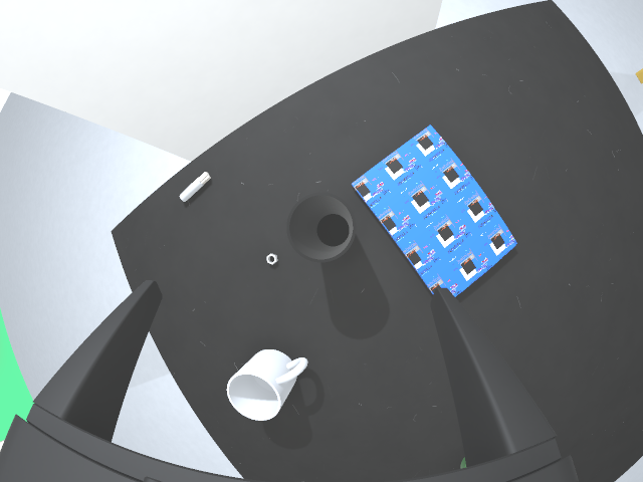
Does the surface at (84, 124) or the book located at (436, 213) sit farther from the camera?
surface at (84, 124)
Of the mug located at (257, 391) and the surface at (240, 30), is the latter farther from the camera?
Yes
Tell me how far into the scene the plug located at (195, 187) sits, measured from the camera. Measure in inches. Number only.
15.2
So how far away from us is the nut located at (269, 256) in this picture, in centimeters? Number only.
37.4
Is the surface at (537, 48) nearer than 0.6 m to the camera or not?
Yes
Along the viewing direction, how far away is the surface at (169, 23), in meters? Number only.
0.384
